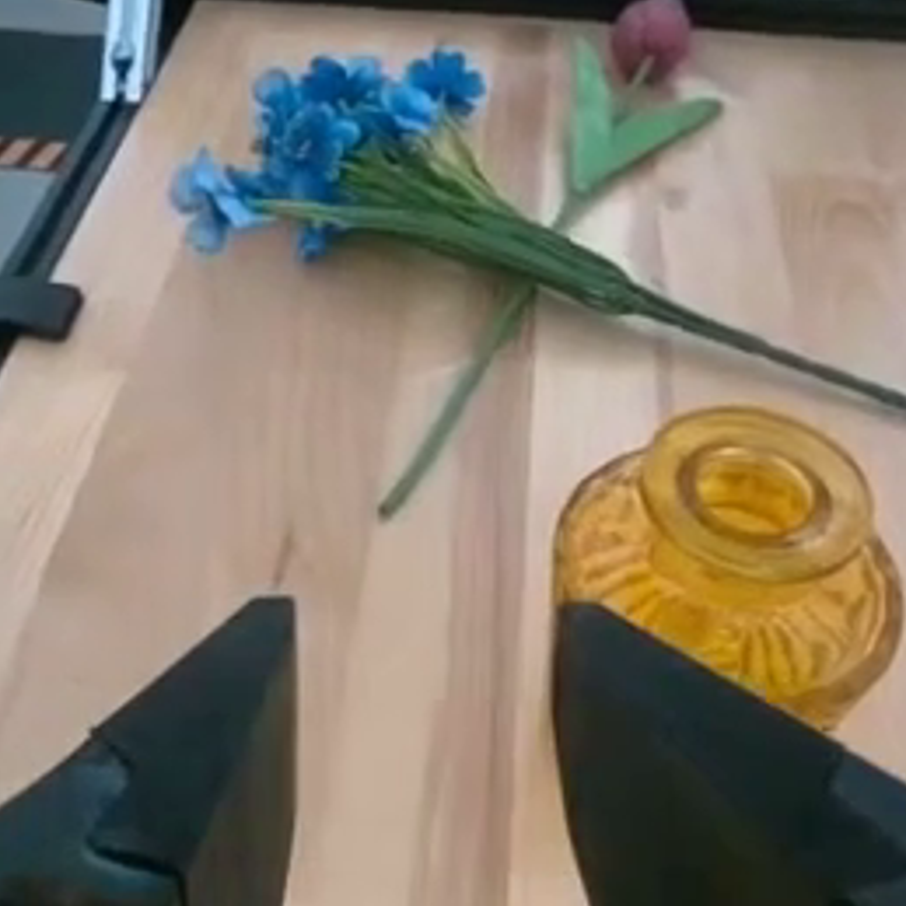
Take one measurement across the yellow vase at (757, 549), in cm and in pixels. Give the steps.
True size: about 6.7 cm
Endpoints: (600, 472), (901, 620)
Apparent size = sqrt((901 - 600)^2 + (620 - 472)^2) = 335 px
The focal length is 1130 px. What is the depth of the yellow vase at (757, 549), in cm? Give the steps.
Distance from the camera = focal length * true size / apparent size = 1130 * 6.7 / 335 = 22.6 cm
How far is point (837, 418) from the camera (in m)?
0.38
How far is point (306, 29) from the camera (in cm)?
56.6
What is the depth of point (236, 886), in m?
0.07
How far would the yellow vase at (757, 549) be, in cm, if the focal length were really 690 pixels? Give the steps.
Distance from the camera = focal length * true size / apparent size = 690 * 6.7 / 335 = 13.8 cm
